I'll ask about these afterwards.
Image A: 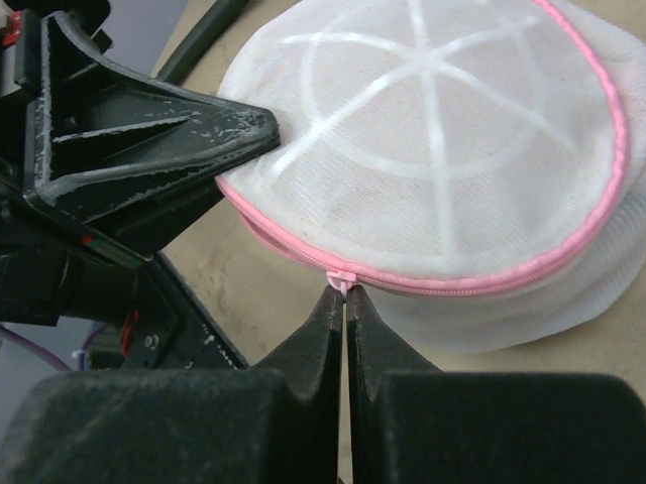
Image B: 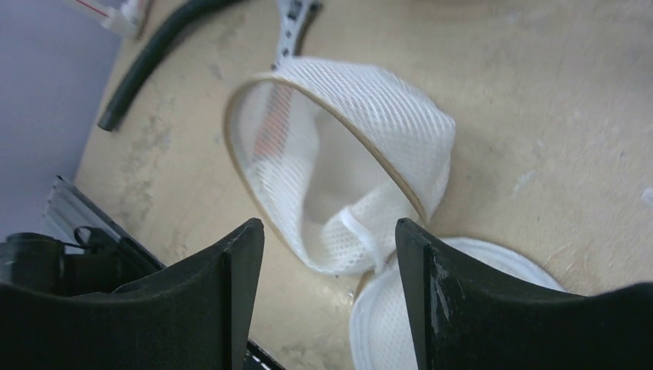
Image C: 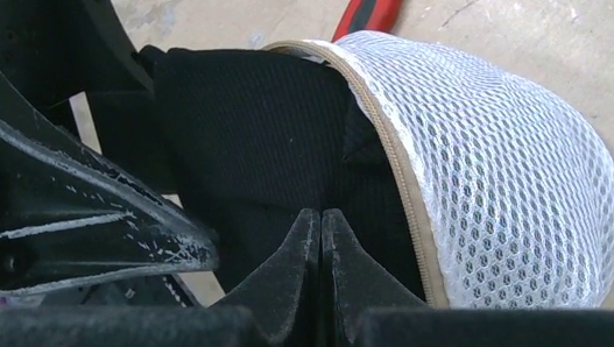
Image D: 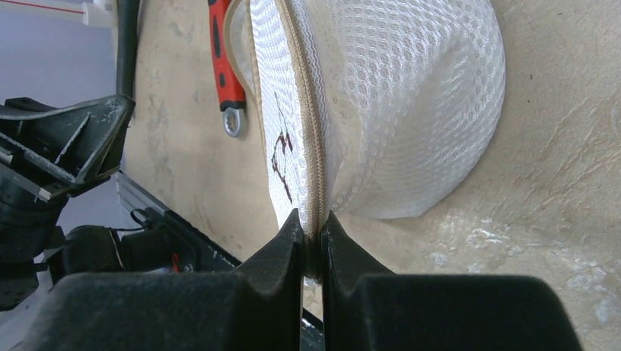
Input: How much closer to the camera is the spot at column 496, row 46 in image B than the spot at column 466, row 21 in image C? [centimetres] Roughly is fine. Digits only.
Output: 4
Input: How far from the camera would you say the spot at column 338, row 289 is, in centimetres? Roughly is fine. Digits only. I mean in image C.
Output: 9
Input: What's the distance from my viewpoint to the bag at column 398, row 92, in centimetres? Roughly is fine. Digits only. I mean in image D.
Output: 14
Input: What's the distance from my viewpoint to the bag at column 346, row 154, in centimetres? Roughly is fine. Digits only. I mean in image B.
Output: 29
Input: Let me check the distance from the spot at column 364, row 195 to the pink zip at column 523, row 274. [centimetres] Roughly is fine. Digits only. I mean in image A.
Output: 6
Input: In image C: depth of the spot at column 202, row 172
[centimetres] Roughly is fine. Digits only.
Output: 18
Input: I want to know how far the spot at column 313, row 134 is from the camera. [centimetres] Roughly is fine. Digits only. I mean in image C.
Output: 16
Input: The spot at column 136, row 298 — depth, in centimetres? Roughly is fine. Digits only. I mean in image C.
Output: 41
